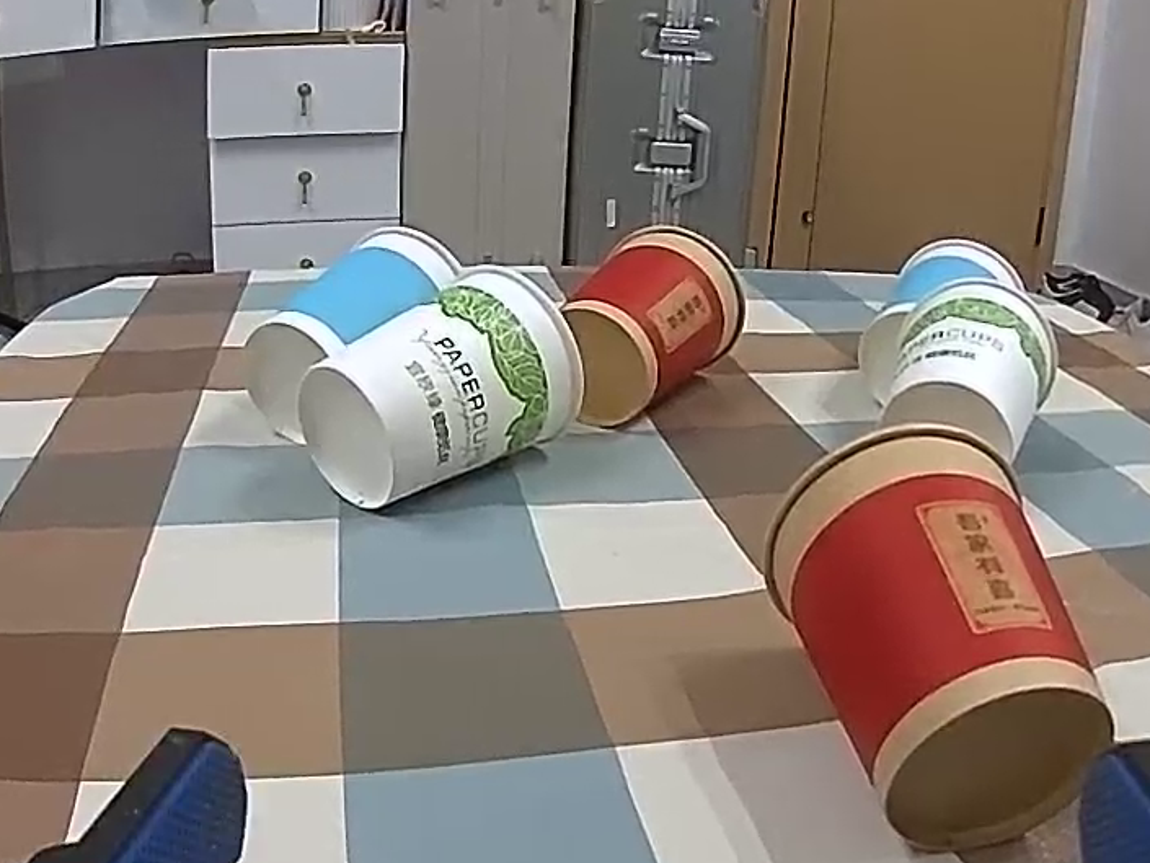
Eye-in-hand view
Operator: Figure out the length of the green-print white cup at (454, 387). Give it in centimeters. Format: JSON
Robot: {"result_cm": 10.2}
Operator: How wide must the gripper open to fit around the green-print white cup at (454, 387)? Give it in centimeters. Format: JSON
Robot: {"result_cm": 5.9}
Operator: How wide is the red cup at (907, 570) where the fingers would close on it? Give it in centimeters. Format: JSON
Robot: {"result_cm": 5.7}
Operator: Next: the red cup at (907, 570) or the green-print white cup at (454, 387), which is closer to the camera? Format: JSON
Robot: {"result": "red cup"}
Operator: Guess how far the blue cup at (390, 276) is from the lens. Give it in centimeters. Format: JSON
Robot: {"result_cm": 39.3}
